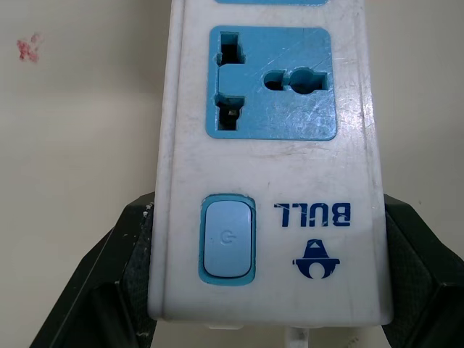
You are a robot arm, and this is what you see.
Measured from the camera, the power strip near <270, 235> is 7.1cm away.
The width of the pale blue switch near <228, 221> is 1.1cm.
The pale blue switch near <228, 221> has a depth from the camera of 7.1cm.
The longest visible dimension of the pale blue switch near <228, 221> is 1.8cm.
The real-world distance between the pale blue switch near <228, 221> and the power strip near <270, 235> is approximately 1.1cm.
